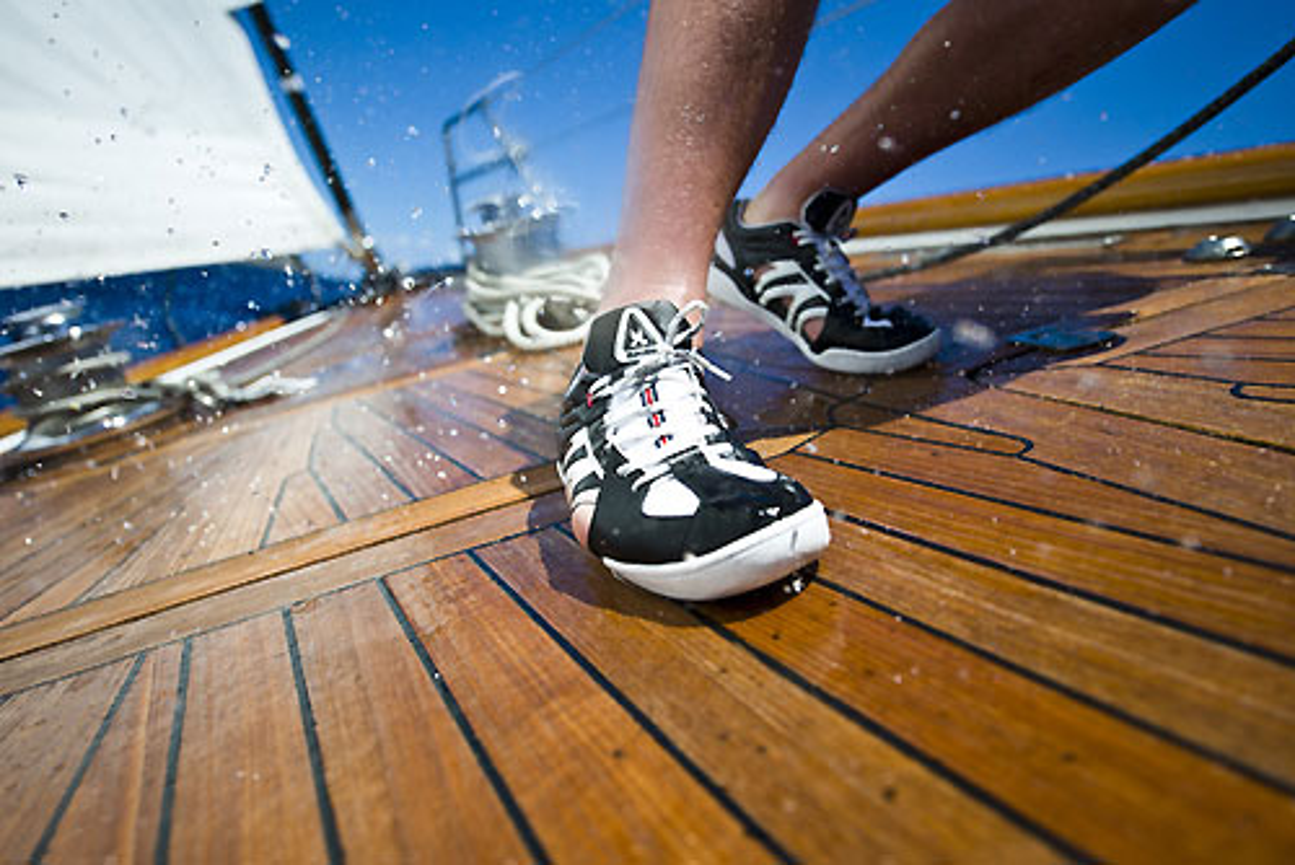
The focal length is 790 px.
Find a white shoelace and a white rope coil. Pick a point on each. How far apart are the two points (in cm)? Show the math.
White shoelace: at (666, 405), depth ≈ 54.9 cm
White rope coil: at (537, 301), depth ≈ 141.4 cm
Difference in the image plane ≈ 30.3 cm
Depth difference = 141.4 − 54.9 = 86.5 cm
Distance = √(difference in the image plane² + depth difference²) = √(30.3² + 86.5²) = 91.7 cm
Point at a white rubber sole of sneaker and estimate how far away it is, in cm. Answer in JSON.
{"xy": [830, 356], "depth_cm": 84.1}
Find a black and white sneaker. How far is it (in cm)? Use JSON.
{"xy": [674, 467], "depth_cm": 52.1}
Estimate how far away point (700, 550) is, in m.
0.47
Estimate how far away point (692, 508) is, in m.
0.49
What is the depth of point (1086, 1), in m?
0.70
